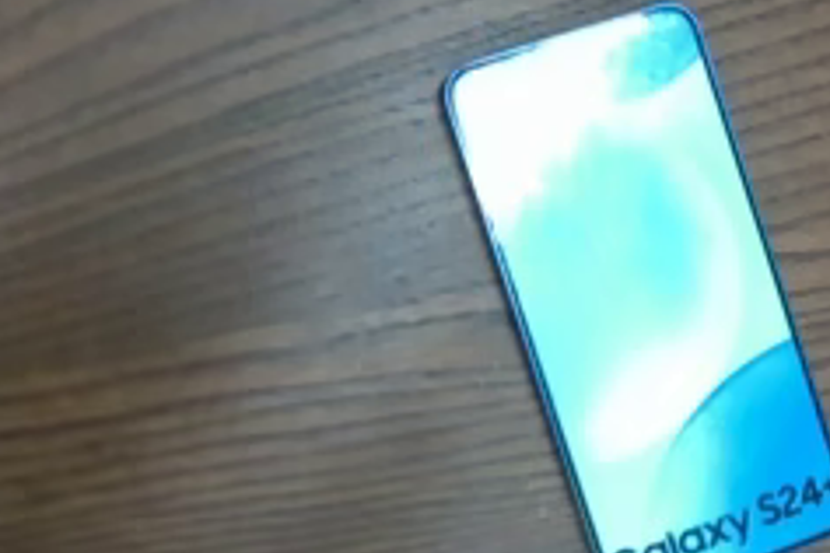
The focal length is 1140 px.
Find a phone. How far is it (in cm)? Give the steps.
Position in the image: (586, 113)
Edge pixels: (528, 344), (772, 266)
Size in the image = √((772 - 528)² + (344 - 266)²) = 256 px
Actual size ≈ 7.3 cm
Distance = focal length · actual size / size in the image = 1140 · 7.3 / 256 = 32.5 cm
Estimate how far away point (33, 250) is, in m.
0.298
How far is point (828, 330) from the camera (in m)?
0.335
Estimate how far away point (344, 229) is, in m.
0.312
